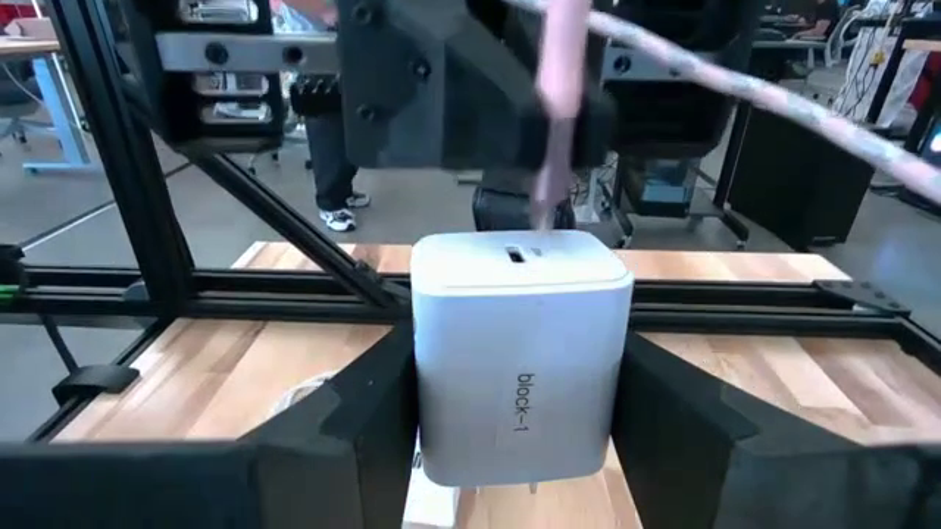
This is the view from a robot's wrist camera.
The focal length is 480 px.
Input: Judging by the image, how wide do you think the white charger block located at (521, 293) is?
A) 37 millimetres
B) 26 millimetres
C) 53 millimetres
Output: A)
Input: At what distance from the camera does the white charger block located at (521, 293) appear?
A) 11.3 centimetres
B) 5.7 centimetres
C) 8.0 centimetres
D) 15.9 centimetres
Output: C)
